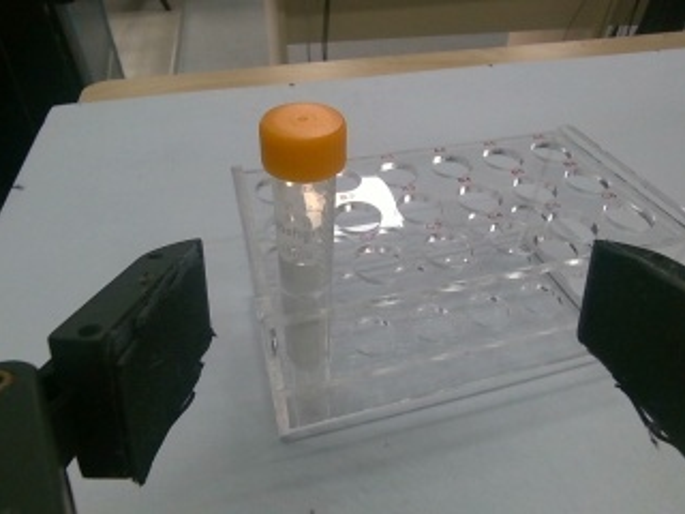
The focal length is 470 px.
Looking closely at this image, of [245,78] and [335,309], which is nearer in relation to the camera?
[335,309]

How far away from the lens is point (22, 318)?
22.1 centimetres

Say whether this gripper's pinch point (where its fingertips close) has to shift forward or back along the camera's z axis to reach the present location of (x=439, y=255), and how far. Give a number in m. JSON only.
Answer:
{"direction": "forward", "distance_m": 0.041}

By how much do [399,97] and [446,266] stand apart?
0.959ft

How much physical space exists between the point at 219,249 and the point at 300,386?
0.120 metres

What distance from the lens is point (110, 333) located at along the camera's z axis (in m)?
0.065

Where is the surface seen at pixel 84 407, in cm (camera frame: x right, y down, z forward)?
(-3.7, 2.2, 6.6)

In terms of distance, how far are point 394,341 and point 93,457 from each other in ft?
0.370

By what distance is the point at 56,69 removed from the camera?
1.213 metres

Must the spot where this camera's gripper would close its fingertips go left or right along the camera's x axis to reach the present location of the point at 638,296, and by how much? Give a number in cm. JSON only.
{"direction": "right", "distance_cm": 4.3}

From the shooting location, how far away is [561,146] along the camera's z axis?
20.4cm

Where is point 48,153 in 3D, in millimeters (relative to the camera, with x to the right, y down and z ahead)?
(-211, -74, 332)

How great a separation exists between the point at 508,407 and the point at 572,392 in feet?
0.098

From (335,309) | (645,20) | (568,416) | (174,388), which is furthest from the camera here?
(645,20)

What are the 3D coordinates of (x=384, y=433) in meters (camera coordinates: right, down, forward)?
(0.016, 0.069, 0.180)

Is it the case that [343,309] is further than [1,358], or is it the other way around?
[1,358]

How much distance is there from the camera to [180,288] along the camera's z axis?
0.083m

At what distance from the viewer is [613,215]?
6.65 inches

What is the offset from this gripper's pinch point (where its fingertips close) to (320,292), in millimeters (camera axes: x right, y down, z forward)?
(-17, 8, 26)

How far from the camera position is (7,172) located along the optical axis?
1.231 m

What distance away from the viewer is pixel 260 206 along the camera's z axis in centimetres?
17.0

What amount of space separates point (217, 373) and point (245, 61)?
7.832 feet

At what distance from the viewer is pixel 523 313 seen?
174 mm

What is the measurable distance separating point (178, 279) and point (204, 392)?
12.4cm

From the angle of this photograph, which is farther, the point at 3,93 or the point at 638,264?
the point at 3,93

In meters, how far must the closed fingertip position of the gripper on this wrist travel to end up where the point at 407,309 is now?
0.042

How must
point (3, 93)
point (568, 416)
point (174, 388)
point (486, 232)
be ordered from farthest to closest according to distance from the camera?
point (3, 93) > point (568, 416) > point (486, 232) > point (174, 388)
